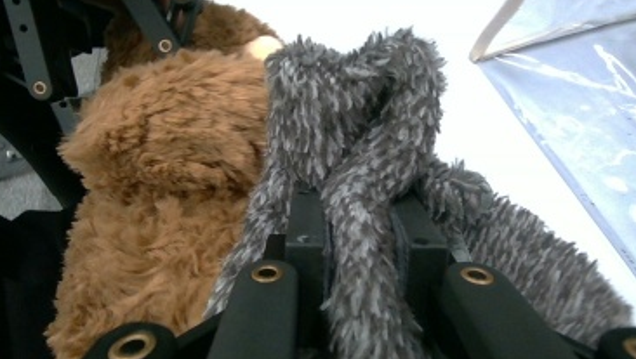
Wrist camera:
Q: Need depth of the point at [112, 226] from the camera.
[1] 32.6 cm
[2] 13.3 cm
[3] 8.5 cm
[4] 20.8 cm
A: 2
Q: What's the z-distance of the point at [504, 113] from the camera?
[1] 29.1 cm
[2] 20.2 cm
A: 1
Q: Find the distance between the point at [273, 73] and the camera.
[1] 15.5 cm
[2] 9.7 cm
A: 2
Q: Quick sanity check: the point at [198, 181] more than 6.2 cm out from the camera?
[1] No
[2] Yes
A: 2
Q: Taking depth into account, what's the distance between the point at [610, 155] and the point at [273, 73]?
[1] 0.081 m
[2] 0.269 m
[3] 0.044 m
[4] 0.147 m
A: 2
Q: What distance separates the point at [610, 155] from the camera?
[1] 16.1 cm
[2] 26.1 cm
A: 2
